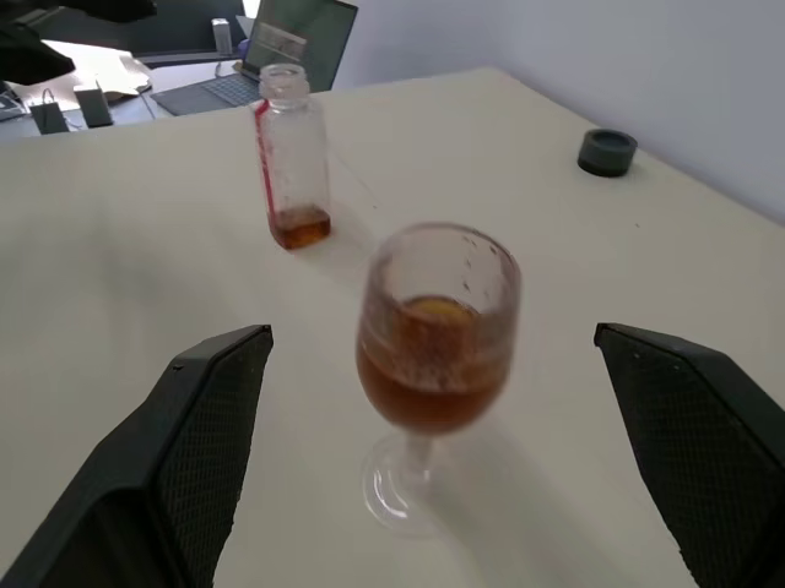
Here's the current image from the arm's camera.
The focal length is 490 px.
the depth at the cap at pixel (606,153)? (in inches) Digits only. 22.7
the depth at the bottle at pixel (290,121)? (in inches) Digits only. 15.9
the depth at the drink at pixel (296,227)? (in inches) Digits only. 18.2
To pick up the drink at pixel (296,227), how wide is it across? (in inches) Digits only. 2.2
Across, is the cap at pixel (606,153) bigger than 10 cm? no
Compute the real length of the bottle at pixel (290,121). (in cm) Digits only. 16.1
